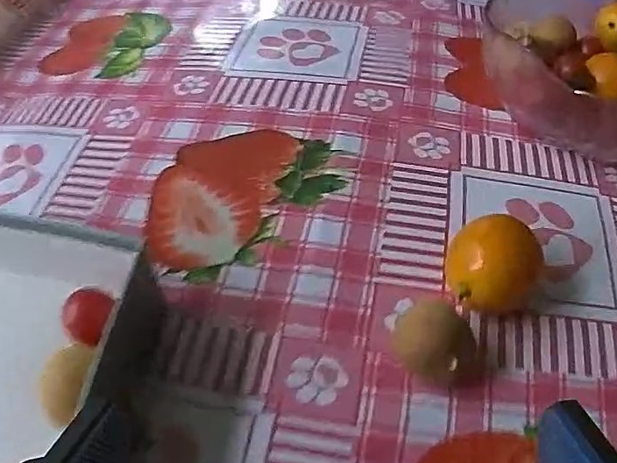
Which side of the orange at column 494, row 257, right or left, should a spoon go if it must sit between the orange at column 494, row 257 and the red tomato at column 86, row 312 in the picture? Left.
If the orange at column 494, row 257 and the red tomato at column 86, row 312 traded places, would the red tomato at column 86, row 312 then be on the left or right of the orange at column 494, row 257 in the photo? Right.
